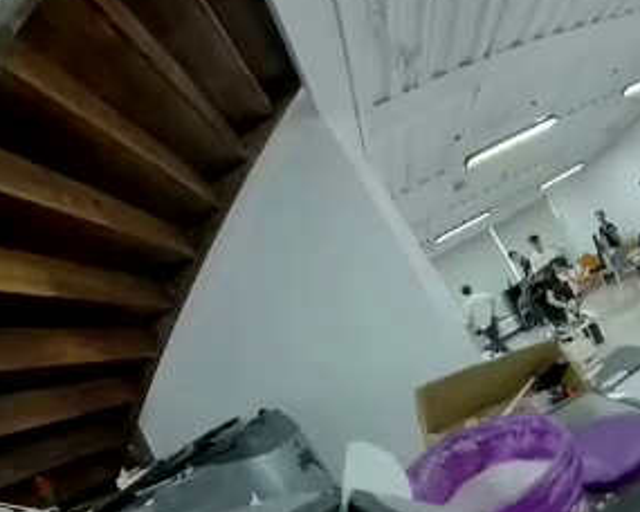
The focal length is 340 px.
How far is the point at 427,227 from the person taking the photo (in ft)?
15.724

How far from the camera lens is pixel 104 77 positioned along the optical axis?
38.26 inches

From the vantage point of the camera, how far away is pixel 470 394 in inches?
39.76

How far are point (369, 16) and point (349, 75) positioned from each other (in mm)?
362

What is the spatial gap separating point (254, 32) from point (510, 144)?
278.4 centimetres

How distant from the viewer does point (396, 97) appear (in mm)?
2414

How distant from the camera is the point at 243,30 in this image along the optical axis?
1410 millimetres

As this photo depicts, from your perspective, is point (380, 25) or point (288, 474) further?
point (380, 25)

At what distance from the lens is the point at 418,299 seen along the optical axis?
5.164 feet

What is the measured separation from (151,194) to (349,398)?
1.264 m

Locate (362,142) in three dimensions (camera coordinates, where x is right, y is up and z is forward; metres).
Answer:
(0.285, 0.787, 2.333)

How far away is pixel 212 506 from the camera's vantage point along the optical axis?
1.631ft

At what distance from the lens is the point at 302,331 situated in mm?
1594

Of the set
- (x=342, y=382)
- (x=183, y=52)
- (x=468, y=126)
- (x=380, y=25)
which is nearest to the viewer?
(x=183, y=52)

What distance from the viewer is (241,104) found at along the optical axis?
159.2 centimetres

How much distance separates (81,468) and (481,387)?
1.963 m

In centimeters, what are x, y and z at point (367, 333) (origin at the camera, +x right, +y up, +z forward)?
(22.3, -36.4, 155.9)

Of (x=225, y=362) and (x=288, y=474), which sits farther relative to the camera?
(x=225, y=362)

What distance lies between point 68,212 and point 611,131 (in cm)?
618.1

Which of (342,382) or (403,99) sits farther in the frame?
(403,99)

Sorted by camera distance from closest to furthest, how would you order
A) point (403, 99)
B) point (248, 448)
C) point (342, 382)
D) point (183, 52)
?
point (248, 448), point (183, 52), point (342, 382), point (403, 99)

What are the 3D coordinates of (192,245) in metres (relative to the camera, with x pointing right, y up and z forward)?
(-0.639, 0.062, 1.672)

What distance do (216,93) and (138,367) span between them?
4.637 ft
